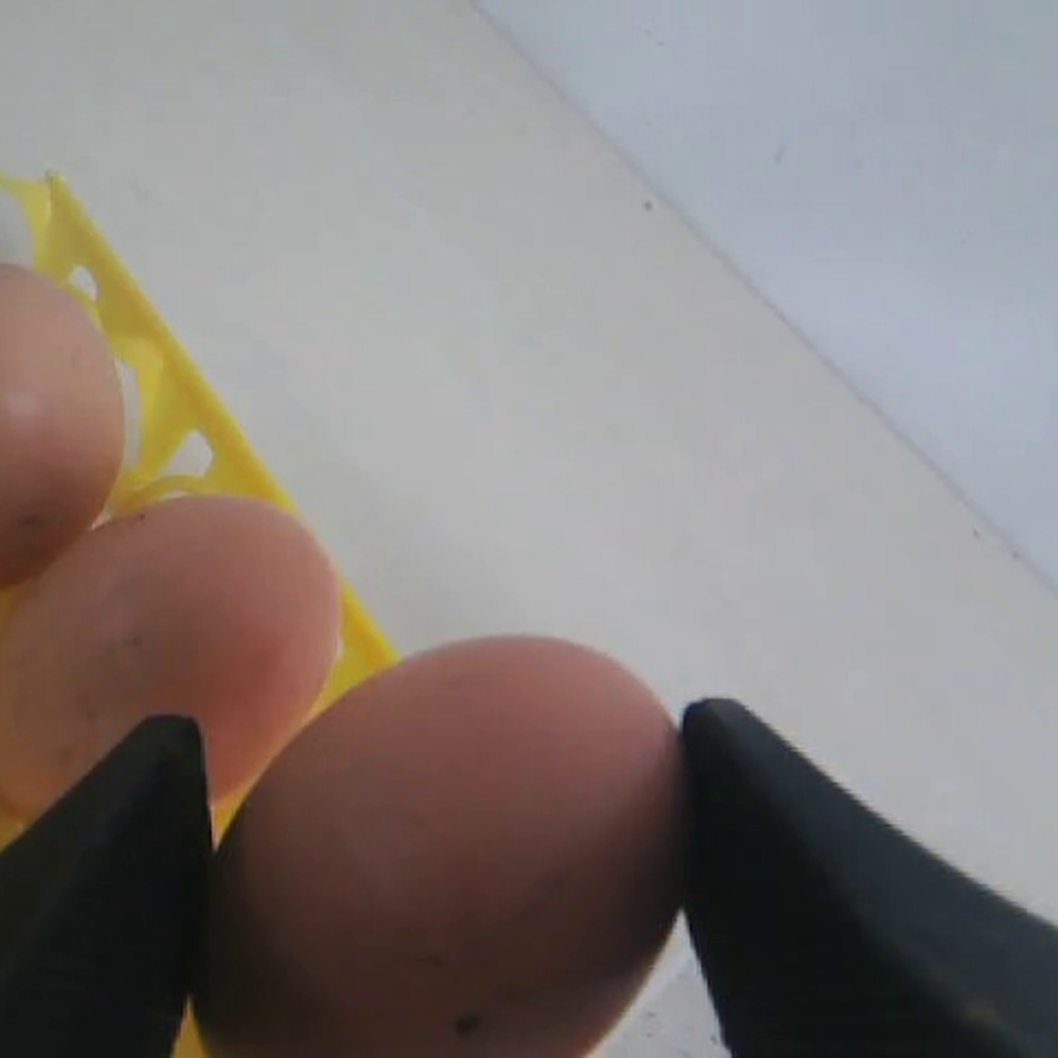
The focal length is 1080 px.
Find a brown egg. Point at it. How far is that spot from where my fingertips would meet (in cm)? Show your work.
Where the fingertips would meet: pixel (438, 792), depth: about 12.0 cm
Brown egg: pixel (450, 880), depth: about 9.6 cm
Ahead = object depth - fingertip depth = 9.6 - 12.0 = -2.4 cm
Right of the fingertips: about 0.1 cm
Down from the fingertips: about 0.1 cm
Distance = sqrt(ahead^2 + right^2 + down^2) = sqrt((-2.4)^2 + 0.1^2 + 0.1^2) = 2.4 cm
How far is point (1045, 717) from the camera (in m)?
0.328
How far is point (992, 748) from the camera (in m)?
0.309
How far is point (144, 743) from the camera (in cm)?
10.7
